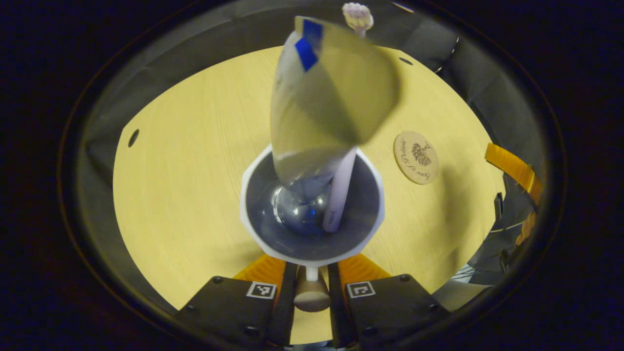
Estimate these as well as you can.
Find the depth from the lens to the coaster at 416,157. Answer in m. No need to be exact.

0.21 metres

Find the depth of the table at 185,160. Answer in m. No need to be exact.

0.19 metres

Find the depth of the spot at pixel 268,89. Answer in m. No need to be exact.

0.24 metres

